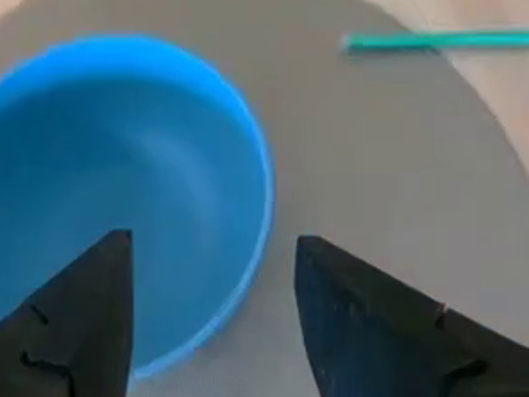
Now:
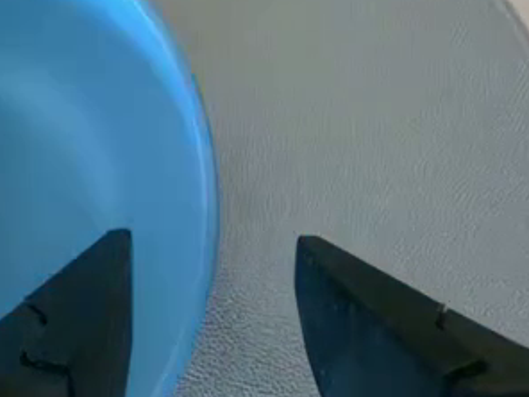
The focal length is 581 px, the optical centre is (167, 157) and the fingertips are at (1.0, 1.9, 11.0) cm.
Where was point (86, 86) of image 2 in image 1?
[203, 149]
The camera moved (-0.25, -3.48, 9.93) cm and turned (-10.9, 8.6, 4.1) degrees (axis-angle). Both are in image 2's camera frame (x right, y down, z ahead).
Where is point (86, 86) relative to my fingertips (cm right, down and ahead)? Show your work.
In image 1: (203, 149)
Lens distortion: small
Without the rotation = (203, 149) rotated by (10.9, -8.6, -4.1) degrees = (111, 37)
Parallax in y = 37 - 86 = -49 px
Pixels from centre = 37 - 157 = -120 px
Depth = (focal length * move down - pixels from centre * move ahead) / parallax = (581 * (-3.48) - (-120) * 9.93) / (-49) = (-2021.88 - (-1191.6)) / (-49) = -830.28 / (-49) = 16.9 cm
Right of the camera = (x - centre x) * depth / focal length = (86 - 167) * 16.9 / 581 = -2.4 cm
Down from the camera = (y - centre y) * depth / focal length = (86 - 157) * 16.9 / 581 = -2.1 cm
Offset = (right, down, depth) - fingertips = (-2.4, -2.1, 16.9) - (1.0, 1.9, 11.0) = (-3.4, -4.0, 5.9) cm
Would closing now pinch that exact spot? no
